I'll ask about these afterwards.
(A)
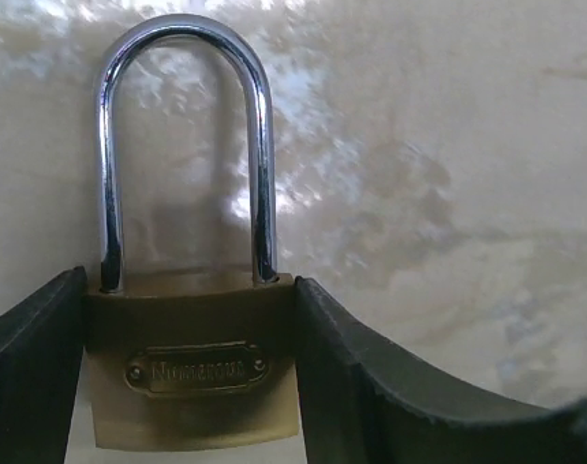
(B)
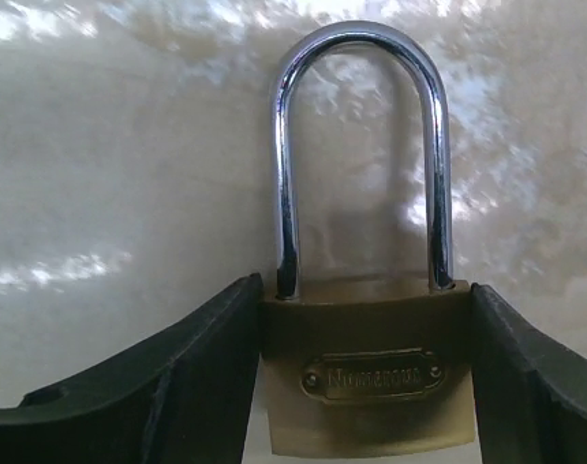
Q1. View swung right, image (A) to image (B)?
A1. no

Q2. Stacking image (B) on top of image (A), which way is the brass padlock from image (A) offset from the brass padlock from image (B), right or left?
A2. left

